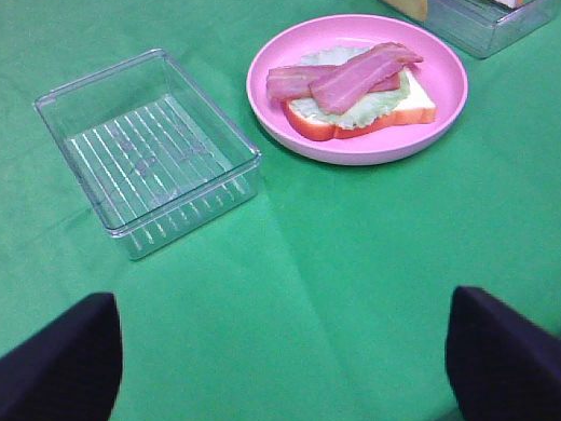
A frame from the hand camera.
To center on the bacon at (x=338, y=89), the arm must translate right.
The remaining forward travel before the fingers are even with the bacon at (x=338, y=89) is 39.4 centimeters.
